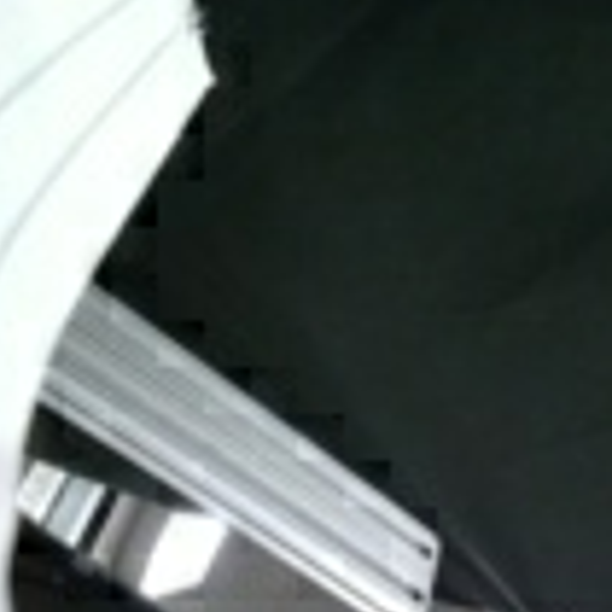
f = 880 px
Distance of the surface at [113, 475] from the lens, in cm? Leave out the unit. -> 76.9
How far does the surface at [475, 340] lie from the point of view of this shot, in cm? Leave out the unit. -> 61.7
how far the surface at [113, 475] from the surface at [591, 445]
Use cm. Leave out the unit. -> 39.9
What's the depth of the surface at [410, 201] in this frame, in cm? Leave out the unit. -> 54.1
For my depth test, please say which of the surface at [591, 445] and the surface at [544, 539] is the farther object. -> surface at [544, 539]
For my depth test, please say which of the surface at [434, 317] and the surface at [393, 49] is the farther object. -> surface at [434, 317]
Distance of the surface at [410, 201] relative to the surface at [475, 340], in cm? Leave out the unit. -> 12.9
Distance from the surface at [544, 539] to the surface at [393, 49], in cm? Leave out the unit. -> 49.3
